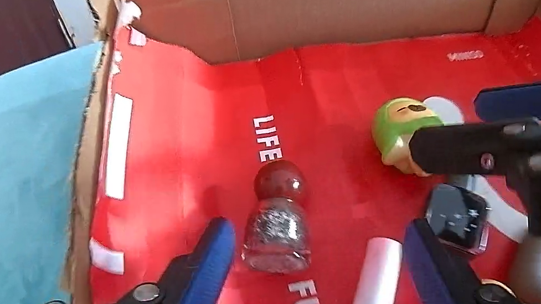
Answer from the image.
Q: Would the round dark red cap at pixel (281, 182) have a smaller row number than the white cap at pixel (377, 282) in an image array where row 0 is the top?
[1] no
[2] yes
A: [2]
Q: Suppose the round dark red cap at pixel (281, 182) gets carried past the white cap at pixel (377, 282) to its far side. Would it go left or right across the image?
[1] right
[2] left
A: [1]
Q: To slide the round dark red cap at pixel (281, 182) away from the white cap at pixel (377, 282), which way should I push it, right or left, from the camera's view?
[1] right
[2] left
A: [2]
